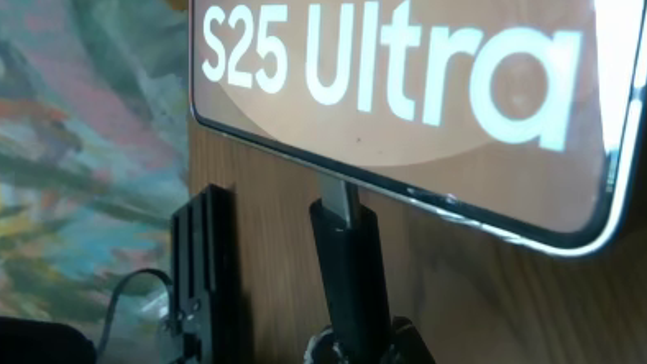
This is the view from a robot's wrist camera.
Q1. How far off is the spot at pixel [419, 297] from whoever took this picture? Use a full sentence.
A1. The range from the camera to the spot at pixel [419, 297] is 306 mm.

Q2. How far off is the spot at pixel [234, 282] from whoever took this picture? Use a full sentence.
A2. The range from the camera to the spot at pixel [234, 282] is 429 mm.

Q3. How far off is the spot at pixel [25, 63] from whoever took this picture? Use a full sentence.
A3. The range from the camera to the spot at pixel [25, 63] is 787 mm.

Q4. How far off is the spot at pixel [40, 328] from whoever took this picture? Use a full sentence.
A4. The range from the camera to the spot at pixel [40, 328] is 295 mm.

Q5. How far off is the spot at pixel [472, 297] from whoever took this picture? Use a full sentence.
A5. The range from the camera to the spot at pixel [472, 297] is 282 mm.

Q6. How far off is the spot at pixel [463, 238] from whoever took this picture? Use a full sentence.
A6. The range from the camera to the spot at pixel [463, 238] is 298 mm.

Q7. Tell me how far into the scene the spot at pixel [462, 361] sits, measured from the camera. Use a full sentence.
A7. Measured from the camera, the spot at pixel [462, 361] is 273 mm away.

